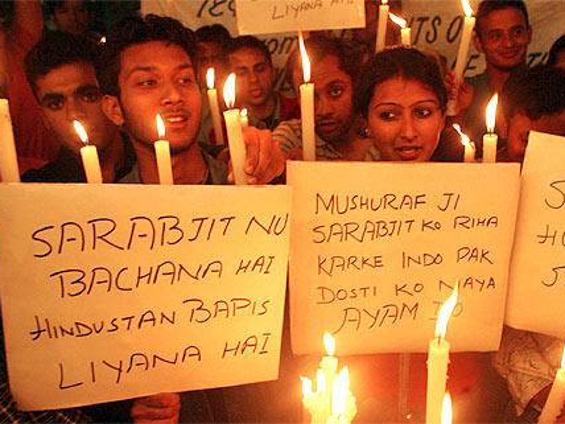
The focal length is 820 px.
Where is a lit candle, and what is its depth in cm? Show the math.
Position in the image: (308, 106)
Endpoints: (301, 33), (310, 160)
Apparent size = √((310 − 301)² + (160 − 33)²) = 127 px
Physical size ≈ 20.5 cm
Depth = focal length × physical size ÷ apparent size = 820 × 20.5 ÷ 127 = 132.4 cm
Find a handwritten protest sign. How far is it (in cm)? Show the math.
Position in the image: (139, 289)
Endpoints: (1, 300), (284, 276)
Apparent size = √((284 − 1)² + (300 − 276)²) = 284 px
Physical size ≈ 43.9 cm
Depth = focal length × physical size ÷ apparent size = 820 × 43.9 ÷ 284 = 126.8 cm
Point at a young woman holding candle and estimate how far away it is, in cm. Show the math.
Position in the image: (408, 138)
Endpoints: (400, 48), (416, 420)
Apparent size = √((416 − 400)² + (420 − 48)²) = 372 px
Physical size ≈ 74.6 cm
Depth = focal length × physical size ÷ apparent size = 820 × 74.6 ÷ 372 = 164.4 cm
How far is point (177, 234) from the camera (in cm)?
126.5
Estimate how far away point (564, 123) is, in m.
1.801
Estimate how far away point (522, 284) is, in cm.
143.5
